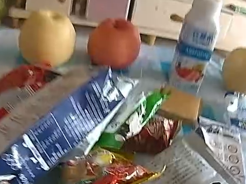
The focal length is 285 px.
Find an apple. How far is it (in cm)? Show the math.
Location: (114, 43)
Edge pixels: (87, 44), (140, 44)
Apparent size = 140 - 87 = 53 px
Physical size: about 7.5 cm
Distance = focal length * physical size / apparent size = 285 * 7.5 / 53 = 40.3 cm
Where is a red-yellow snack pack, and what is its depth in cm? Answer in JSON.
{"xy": [107, 177], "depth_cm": 19.1}
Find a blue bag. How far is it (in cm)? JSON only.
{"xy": [51, 136], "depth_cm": 19.9}
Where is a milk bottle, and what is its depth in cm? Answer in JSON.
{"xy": [199, 49], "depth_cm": 35.3}
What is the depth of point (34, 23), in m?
0.35
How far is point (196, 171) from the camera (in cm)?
22.4
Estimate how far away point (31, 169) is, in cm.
19.4
